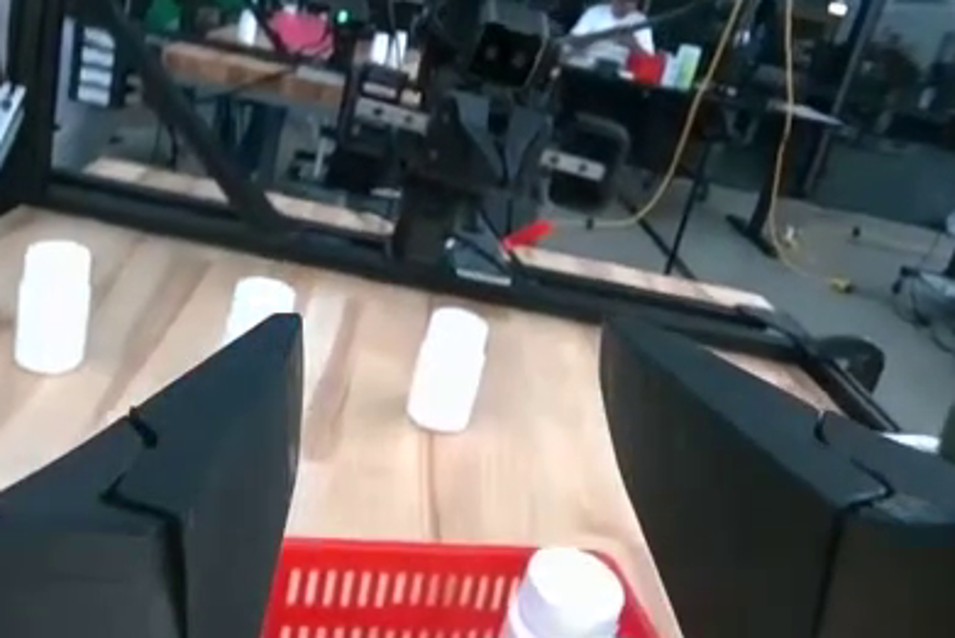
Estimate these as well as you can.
Tell me whether the jaws would still fall short of the basket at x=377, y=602 once pushed 9.3 centimetres along their axis. Reply YES or NO. YES
In order to align with the basket, should the arm translate left or right? left
